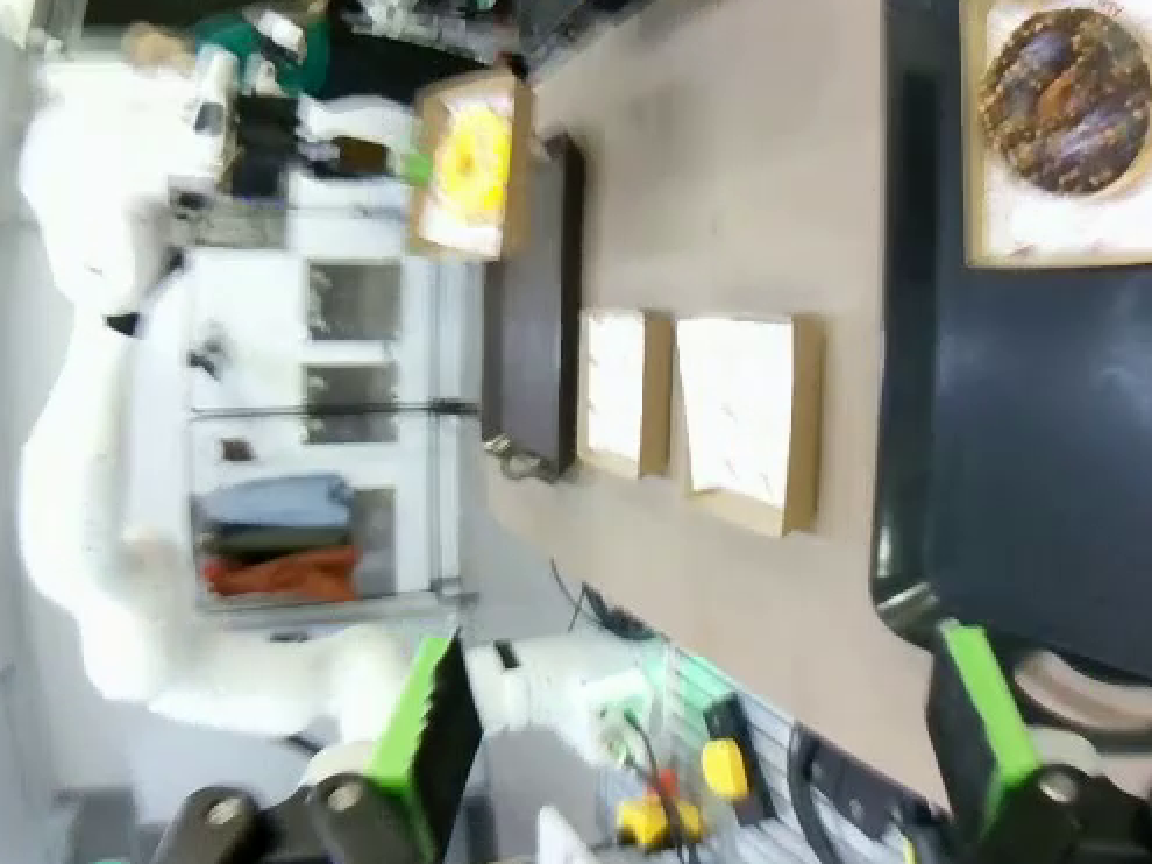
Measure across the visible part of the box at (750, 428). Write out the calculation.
Actual size ≈ 14.7 cm
Edges: (750, 317), (750, 529)
Size in the image = 529 - 317 = 212 px
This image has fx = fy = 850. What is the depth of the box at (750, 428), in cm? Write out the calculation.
Distance = focal length × actual size / size in the image = 850 × 14.7 / 212 = 58.9 cm
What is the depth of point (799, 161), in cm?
55.1
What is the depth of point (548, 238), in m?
0.883
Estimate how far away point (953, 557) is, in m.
0.439
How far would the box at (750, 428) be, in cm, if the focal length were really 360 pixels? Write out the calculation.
Distance = focal length × actual size / size in the image = 360 × 14.7 / 212 = 25.0 cm
